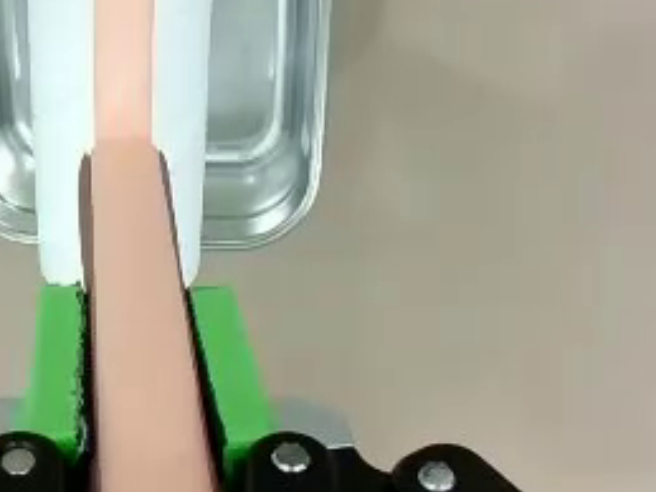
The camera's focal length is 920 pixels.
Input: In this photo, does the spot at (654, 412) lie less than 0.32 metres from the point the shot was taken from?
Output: No.
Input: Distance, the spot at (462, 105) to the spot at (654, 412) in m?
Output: My estimate is 0.205 metres.
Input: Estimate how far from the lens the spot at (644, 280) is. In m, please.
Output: I'd estimate 0.410 metres.
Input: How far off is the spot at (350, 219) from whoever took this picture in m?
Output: Roughly 0.380 metres.
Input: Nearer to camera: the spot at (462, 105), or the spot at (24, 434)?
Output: That's the spot at (24, 434).
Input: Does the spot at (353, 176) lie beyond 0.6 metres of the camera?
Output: No.
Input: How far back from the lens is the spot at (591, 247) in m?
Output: It's about 0.397 metres away.
